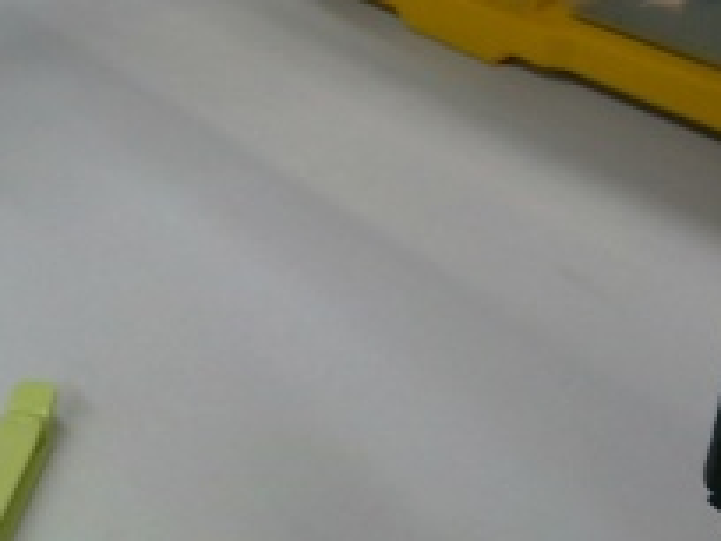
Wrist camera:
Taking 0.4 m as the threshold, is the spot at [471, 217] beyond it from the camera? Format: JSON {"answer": false}
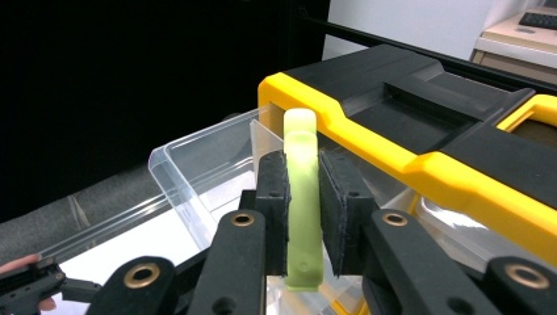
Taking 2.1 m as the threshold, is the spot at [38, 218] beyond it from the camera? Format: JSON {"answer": false}
